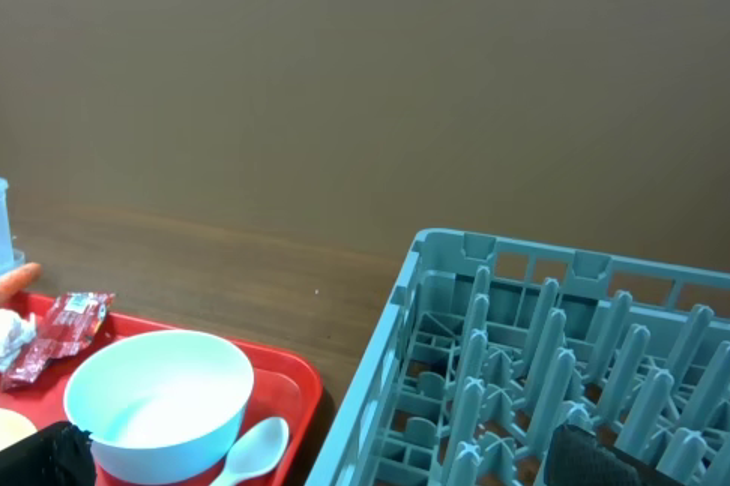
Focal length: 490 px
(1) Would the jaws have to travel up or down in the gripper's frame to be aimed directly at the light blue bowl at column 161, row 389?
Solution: Down
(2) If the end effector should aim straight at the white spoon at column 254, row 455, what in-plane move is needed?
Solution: Left: 4.1 cm / down: 17.2 cm
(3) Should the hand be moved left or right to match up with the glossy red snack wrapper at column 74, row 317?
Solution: Left
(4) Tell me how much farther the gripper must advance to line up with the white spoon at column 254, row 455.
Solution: Approx. 16.6 cm
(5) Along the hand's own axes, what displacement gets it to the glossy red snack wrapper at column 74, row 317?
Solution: Left: 21.6 cm / down: 14.8 cm / forward: 30.1 cm
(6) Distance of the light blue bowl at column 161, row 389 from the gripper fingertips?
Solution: Approx. 30.2 cm
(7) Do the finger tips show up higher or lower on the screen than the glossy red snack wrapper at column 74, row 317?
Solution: Lower
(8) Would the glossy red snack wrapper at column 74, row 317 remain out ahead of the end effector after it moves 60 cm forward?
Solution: No
